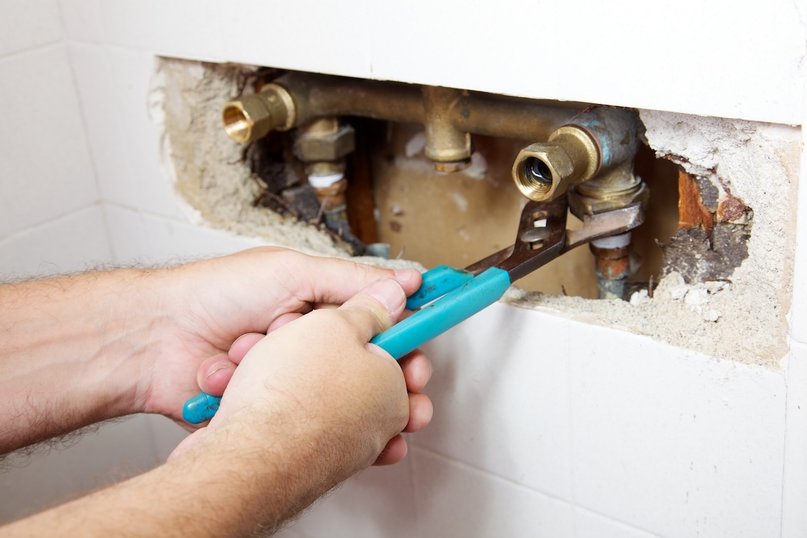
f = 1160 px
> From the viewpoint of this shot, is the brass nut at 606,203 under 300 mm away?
no
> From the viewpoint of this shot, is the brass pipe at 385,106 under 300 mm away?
no
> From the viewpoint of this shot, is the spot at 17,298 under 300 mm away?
no
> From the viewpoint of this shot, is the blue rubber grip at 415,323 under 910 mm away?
yes
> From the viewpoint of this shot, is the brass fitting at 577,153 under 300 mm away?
no
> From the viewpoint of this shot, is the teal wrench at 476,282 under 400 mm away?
no
